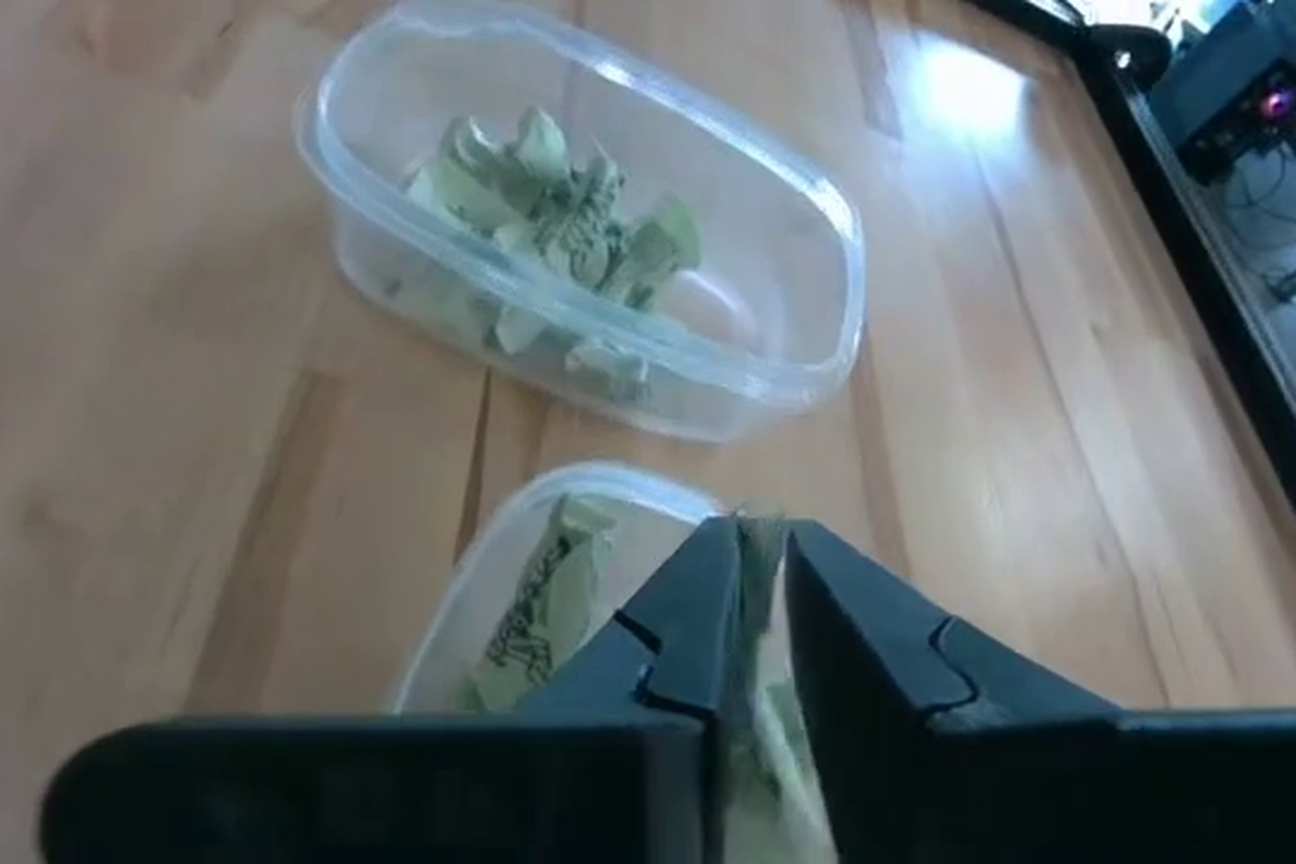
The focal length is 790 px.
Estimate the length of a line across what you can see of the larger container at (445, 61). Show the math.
True size ≈ 14.1 cm
Edge pixels: (322, 84), (851, 361)
Size in the image = √((851 - 322)² + (361 - 84)²) = 597 px
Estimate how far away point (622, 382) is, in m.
0.197
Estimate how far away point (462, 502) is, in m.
0.187
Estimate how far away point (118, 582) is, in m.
0.149
